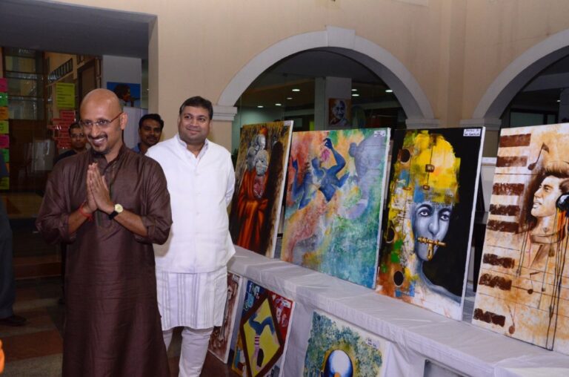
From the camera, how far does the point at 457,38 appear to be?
6.55 meters

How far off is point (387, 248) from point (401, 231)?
0.14m

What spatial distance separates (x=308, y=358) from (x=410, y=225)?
0.91 m

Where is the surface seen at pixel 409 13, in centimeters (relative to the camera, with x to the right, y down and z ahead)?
(152, -212, 638)

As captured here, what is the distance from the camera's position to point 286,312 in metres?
3.06

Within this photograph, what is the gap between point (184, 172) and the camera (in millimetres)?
2701

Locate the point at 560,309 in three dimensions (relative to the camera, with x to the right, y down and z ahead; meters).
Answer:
(1.05, 0.46, 1.99)

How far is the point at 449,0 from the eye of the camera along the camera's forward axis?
656 cm

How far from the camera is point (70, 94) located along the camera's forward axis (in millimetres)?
9344

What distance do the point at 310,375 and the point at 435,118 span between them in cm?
468

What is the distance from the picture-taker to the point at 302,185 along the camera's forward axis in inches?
135

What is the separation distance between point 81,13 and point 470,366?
4.82 metres

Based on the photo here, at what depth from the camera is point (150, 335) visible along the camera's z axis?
2221 mm

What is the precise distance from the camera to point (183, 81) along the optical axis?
16.7 feet

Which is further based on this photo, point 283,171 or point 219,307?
point 283,171

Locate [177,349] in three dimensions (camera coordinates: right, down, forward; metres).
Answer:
(-0.78, 1.18, 3.84)

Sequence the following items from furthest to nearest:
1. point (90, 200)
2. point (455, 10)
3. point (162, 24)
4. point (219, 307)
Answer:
point (455, 10)
point (162, 24)
point (219, 307)
point (90, 200)

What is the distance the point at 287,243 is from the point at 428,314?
1.25 metres

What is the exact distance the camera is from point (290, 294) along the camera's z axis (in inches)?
120

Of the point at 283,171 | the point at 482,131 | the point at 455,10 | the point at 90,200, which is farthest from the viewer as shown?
the point at 455,10

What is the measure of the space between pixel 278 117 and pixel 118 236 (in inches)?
256

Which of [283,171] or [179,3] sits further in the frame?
[179,3]

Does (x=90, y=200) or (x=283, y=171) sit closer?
(x=90, y=200)
